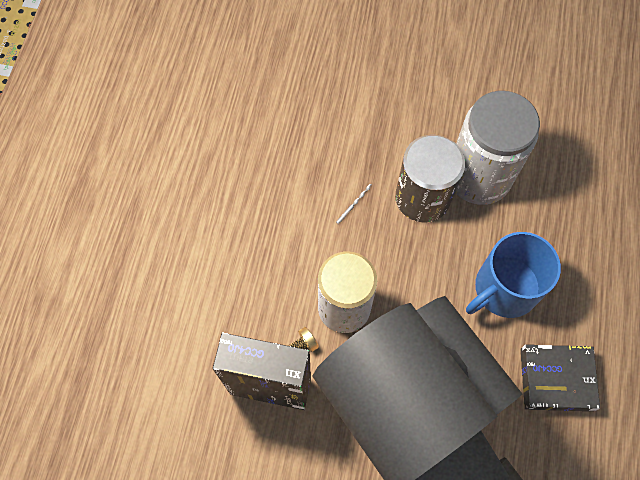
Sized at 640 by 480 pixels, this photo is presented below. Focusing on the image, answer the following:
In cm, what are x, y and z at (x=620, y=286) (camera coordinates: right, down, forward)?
(38.2, 5.9, 93.8)

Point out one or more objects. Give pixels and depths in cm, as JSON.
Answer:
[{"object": "box", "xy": [559, 378], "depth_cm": 87.0}, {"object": "mug", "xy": [518, 273], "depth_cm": 94.0}]

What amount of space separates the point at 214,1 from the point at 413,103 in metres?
0.34

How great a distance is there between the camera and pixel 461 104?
1.03m

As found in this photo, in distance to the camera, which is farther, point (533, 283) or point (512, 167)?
point (533, 283)

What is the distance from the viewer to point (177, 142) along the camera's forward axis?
3.319 feet

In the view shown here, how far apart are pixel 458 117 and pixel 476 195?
0.450ft

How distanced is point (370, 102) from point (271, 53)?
163 mm

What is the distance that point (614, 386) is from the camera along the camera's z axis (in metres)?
0.89

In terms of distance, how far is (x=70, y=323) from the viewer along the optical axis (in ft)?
3.02

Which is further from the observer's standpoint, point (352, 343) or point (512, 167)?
point (512, 167)

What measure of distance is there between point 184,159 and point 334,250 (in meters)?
0.24

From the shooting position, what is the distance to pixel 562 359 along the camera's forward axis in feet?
2.88

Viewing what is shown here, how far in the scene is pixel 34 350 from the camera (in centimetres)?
90.8

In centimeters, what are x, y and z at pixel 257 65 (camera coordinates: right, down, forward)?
(-9.0, -25.0, 105.6)

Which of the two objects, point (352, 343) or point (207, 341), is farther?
point (207, 341)

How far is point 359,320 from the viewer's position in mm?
871

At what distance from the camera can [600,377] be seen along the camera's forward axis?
897 millimetres
